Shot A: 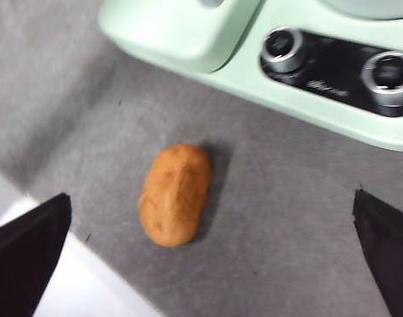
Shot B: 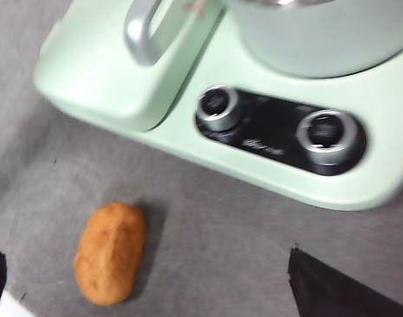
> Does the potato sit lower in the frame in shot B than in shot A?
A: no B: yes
B
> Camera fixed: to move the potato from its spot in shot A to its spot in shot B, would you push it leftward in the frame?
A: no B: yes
B
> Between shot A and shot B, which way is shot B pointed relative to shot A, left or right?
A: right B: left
A
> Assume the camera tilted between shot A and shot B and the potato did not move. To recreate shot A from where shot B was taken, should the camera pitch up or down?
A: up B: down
B
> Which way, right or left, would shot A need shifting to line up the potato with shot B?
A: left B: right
A
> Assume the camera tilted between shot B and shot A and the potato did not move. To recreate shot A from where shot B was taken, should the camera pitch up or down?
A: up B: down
B
